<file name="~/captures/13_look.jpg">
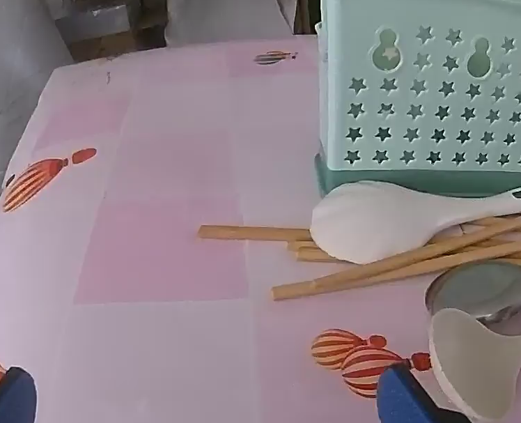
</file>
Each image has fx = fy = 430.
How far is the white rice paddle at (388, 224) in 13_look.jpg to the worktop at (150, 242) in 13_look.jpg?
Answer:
About 14.9 centimetres
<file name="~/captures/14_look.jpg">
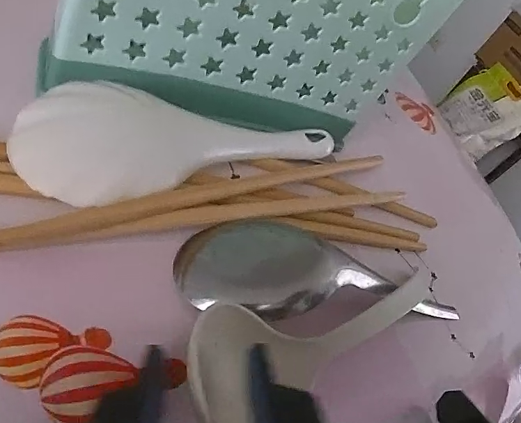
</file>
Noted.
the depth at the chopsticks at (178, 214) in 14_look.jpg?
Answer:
About 16.3 centimetres
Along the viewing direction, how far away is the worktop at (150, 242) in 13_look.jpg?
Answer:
About 26.8 centimetres
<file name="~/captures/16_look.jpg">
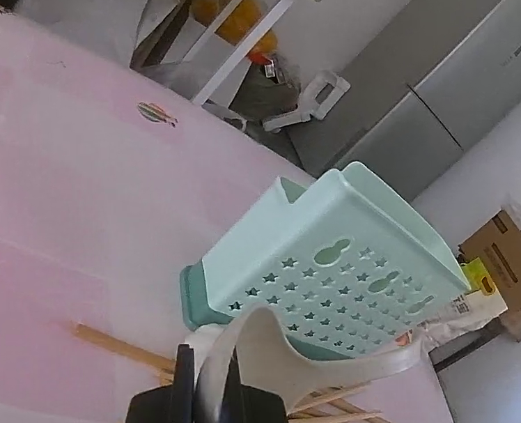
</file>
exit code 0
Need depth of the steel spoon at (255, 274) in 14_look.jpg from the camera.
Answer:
About 16.2 centimetres
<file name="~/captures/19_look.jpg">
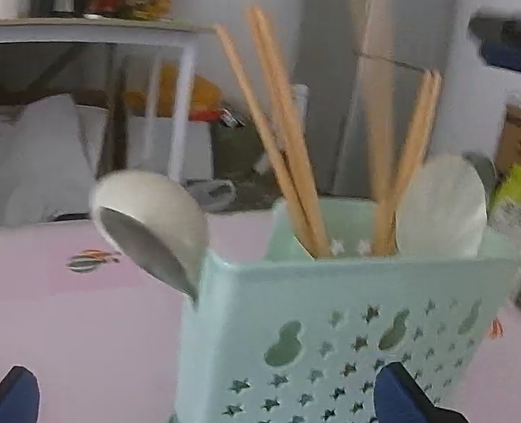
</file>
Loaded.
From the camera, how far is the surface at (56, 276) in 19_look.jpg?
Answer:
About 34.7 centimetres
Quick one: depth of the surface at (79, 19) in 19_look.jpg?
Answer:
About 81.8 centimetres
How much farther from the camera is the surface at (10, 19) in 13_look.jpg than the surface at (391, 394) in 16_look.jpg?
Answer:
37.9 centimetres
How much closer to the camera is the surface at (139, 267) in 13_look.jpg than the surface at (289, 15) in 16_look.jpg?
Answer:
201.1 centimetres
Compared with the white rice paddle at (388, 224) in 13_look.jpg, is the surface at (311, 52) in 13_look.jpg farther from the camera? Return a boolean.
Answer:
True
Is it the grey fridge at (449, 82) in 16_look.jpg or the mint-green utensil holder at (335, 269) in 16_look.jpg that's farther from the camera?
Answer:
The grey fridge
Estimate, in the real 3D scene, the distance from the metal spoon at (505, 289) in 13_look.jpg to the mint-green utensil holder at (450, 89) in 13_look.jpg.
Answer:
About 12.4 centimetres
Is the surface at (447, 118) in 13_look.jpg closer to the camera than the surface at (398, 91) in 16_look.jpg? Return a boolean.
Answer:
True
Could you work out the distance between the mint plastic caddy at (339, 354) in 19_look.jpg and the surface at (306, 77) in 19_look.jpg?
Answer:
About 233.1 centimetres
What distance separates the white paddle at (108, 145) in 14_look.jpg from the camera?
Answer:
About 15.0 centimetres
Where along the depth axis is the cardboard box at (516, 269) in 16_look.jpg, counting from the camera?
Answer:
About 161.4 centimetres
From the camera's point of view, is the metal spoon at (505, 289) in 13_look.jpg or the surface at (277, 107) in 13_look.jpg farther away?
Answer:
The surface at (277, 107) in 13_look.jpg
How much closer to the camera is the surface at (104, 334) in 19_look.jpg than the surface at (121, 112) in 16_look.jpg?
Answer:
12.4 centimetres
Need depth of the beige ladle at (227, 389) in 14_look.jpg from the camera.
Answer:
About 12.1 centimetres
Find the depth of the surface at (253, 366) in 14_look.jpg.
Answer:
About 11.0 centimetres
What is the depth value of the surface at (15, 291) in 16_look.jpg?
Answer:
About 20.2 centimetres
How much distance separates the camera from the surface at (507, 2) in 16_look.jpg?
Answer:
About 174.0 centimetres
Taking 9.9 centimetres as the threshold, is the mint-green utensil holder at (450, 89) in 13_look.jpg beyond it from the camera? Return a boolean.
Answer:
True
